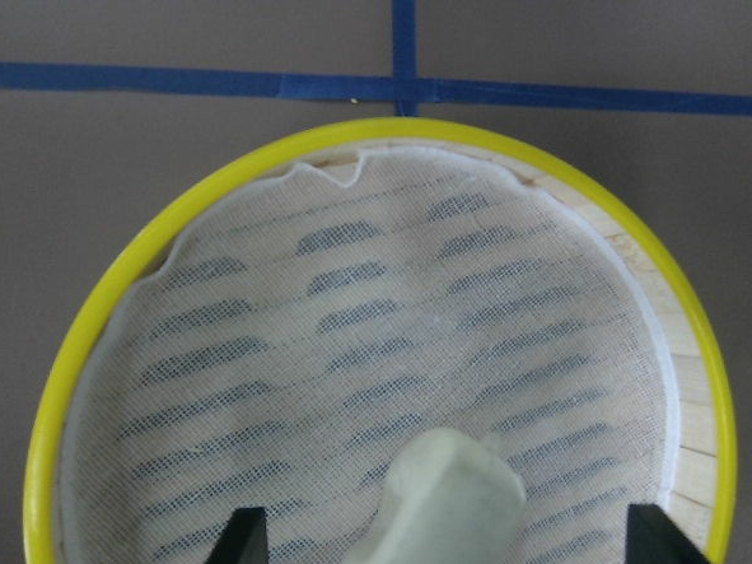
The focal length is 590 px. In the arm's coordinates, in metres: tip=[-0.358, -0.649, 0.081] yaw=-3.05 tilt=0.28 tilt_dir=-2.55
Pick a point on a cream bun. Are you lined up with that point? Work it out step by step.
Cream bun: at (431, 508)
Spot straight below the gripper: (397, 474)
Error right in the picture ≈ 0.010 m
Error up in the picture ≈ -0.011 m
Picture right, in the arm's axes = (cos(yaw), sin(yaw)) = (cos(-3.05), sin(-3.05)) = (-0.996, -0.091)
Picture up, in the arm's axes = (-sin(yaw), cos(yaw)) = (0.091, -0.996)
Move = error right × picture right + error up × picture up = 0.010 × (-0.996, -0.091) + (-0.011) × (0.091, -0.996) = (-0.011, 0.010) m
Goal = tip + move = (-0.358, -0.649) + (-0.011, 0.010) = (-0.369, -0.639) m
Length of the move = √((-0.011)² + 0.010²) = 0.015 m
Lined up (within 0.02 m)? 0.015 < 0.02, so yes
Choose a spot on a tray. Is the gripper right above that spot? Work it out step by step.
Tray: at (393, 127)
Spot straight below the gripper: (397, 474)
Error right in the picture ≈ -0.008 m
Error up in the picture ≈ 0.114 m
Picture right, in the arm's axes = (cos(yaw), sin(yaw)) = (cos(-3.05), sin(-3.05)) = (-0.996, -0.091)
Picture up, in the arm's axes = (-sin(yaw), cos(yaw)) = (0.091, -0.996)
Move = error right × picture right + error up × picture up = -0.008 × (-0.996, -0.091) + 0.114 × (0.091, -0.996) = (0.018, -0.113) m
Goal = tip + move = (-0.358, -0.649) + (0.018, -0.113) = (-0.340, -0.762) m
Length of the move = √(0.018² + (-0.113)²) = 0.114 m
Lined up (within 0.02 m)? 0.114 ≥ 0.02, so no
